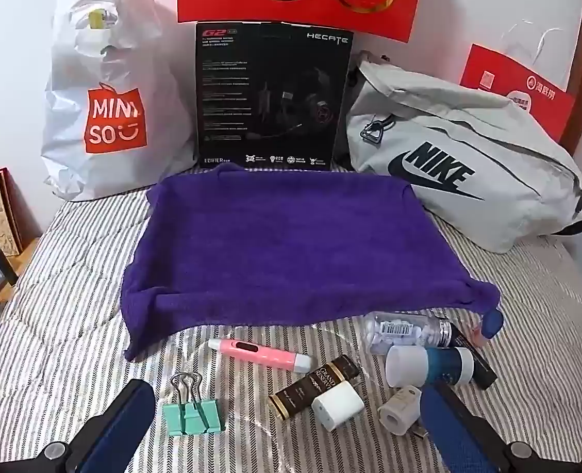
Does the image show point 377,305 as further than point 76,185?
No

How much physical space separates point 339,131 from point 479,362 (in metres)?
0.408

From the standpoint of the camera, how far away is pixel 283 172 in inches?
16.54

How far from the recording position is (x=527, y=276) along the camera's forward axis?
14.67 inches

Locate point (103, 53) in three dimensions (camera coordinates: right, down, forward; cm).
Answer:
(-19.7, -21.0, 25.8)

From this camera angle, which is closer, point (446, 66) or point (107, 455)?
point (107, 455)

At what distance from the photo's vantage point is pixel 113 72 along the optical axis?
28.1cm

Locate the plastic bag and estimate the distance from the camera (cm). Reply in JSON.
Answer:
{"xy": [103, 104], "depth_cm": 32.0}

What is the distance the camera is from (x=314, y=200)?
42.7cm

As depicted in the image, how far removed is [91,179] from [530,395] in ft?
1.987

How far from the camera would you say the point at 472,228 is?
0.400 metres

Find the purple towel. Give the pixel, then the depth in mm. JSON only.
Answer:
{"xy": [283, 243], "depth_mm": 361}

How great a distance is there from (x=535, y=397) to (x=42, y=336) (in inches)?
20.69

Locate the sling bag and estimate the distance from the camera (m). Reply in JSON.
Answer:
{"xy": [474, 171], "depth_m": 0.370}

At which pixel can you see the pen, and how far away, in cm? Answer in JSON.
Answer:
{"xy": [260, 355], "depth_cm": 24.4}

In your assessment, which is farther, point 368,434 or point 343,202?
point 343,202

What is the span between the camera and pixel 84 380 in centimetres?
21.6

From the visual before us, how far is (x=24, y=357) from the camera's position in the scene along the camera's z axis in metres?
0.219

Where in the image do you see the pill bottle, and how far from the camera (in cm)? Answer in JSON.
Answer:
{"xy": [407, 331], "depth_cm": 25.2}

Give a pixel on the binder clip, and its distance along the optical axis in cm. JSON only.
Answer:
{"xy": [192, 411], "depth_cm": 19.9}

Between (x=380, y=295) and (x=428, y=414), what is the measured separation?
0.623ft

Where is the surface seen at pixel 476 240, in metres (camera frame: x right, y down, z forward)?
(0.269, -0.004, 0.406)

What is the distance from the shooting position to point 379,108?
439 millimetres
